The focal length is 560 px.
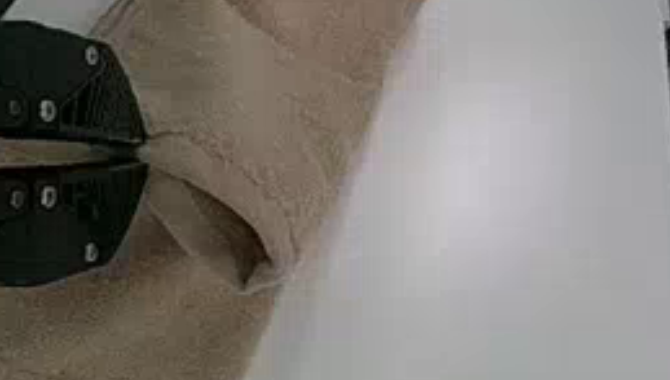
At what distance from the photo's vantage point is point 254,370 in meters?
0.31

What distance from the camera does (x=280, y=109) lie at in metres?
0.34

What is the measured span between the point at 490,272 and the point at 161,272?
0.24 m

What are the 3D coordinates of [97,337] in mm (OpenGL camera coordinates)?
(-112, -69, -269)

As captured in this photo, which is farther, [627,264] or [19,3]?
[627,264]

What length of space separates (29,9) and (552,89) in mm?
441

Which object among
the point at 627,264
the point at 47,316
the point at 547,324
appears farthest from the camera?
the point at 627,264

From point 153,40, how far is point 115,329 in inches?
6.15

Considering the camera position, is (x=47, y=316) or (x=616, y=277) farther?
(x=616, y=277)

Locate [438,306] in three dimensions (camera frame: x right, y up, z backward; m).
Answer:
(0.070, -0.079, -0.389)

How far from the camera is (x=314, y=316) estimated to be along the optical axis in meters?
0.34

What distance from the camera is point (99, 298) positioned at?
27.1 cm

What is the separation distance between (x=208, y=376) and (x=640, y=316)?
1.274ft

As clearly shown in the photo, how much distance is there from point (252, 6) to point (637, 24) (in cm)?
52.3

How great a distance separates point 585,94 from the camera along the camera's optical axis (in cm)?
55.9

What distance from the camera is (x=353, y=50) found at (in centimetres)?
40.0

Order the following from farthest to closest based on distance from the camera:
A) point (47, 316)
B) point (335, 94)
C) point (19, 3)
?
point (335, 94), point (19, 3), point (47, 316)

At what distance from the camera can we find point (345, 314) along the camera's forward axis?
1.151 ft

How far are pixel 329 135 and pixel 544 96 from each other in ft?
0.86

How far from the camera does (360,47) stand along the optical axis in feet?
1.33

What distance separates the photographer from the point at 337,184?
1.178 ft

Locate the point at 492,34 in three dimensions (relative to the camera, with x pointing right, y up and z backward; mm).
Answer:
(146, 144, -510)

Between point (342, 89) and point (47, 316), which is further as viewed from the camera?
point (342, 89)
